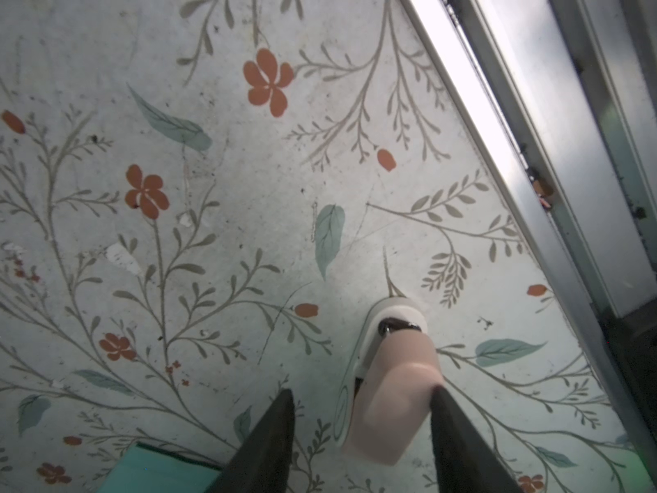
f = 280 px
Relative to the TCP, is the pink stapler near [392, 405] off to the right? yes
